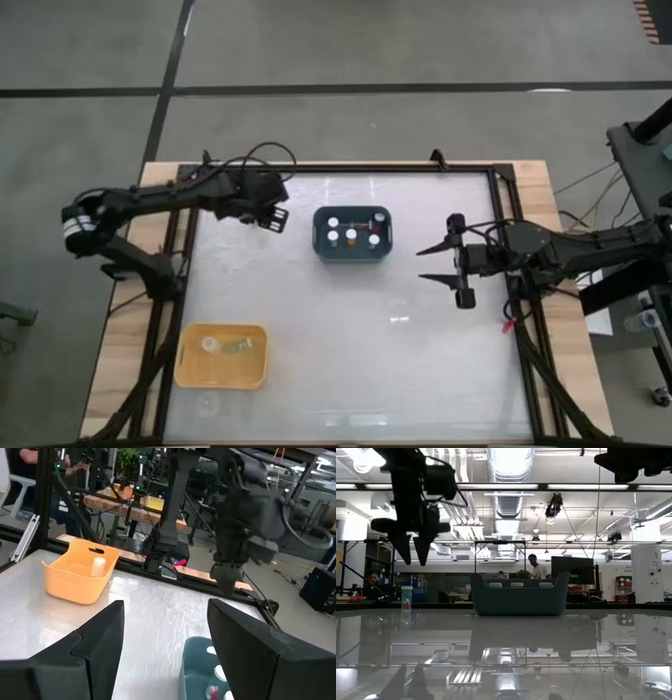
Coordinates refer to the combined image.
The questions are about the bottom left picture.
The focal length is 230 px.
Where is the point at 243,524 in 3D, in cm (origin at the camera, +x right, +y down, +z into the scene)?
(12.8, -8.6, 40.3)

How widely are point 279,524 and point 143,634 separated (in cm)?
32.5

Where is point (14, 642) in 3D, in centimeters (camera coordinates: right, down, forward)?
(-25.6, 11.4, 35.6)

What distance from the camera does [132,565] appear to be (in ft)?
2.473

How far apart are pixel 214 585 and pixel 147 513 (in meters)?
1.004

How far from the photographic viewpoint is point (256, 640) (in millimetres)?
71

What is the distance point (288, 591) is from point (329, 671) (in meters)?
3.878

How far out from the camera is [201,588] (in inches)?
29.45

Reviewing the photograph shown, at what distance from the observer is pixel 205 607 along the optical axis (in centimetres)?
66.8

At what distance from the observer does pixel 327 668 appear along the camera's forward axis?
48 millimetres

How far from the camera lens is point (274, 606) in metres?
0.752

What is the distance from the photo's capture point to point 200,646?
0.396 meters

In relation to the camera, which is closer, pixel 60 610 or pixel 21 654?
pixel 21 654

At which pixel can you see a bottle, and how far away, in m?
(96,566), 0.588 m

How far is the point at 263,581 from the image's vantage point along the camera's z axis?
11.864 feet

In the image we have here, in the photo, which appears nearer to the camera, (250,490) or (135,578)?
(250,490)

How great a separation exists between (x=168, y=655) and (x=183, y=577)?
1.186 feet

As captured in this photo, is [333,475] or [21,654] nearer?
[21,654]
